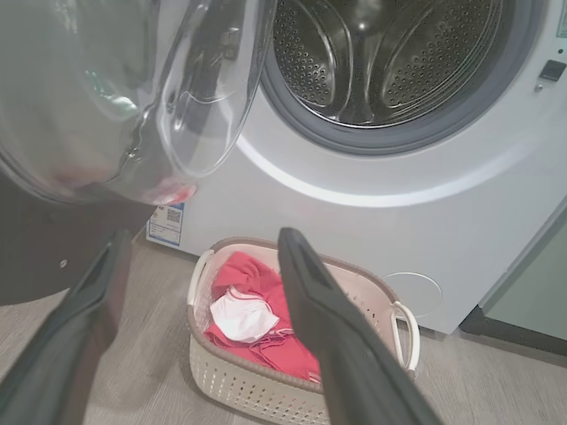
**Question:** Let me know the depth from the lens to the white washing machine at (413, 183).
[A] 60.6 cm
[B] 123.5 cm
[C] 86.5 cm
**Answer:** A

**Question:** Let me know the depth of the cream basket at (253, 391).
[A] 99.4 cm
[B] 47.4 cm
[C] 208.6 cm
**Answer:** B

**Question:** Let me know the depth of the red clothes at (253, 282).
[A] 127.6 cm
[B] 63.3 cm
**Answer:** B

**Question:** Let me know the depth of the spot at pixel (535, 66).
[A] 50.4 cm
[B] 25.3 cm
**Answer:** A

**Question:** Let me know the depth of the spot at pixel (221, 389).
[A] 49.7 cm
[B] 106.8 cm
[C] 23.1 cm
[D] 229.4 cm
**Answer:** A

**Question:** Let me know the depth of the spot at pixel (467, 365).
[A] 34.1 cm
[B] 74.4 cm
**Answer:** B

